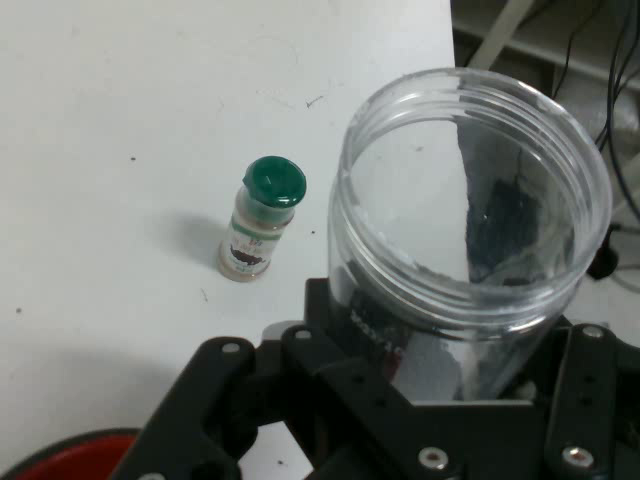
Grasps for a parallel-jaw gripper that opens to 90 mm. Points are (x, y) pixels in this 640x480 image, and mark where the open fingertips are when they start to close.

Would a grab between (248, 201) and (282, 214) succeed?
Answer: No

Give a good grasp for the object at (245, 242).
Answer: [[219, 190], [310, 225]]

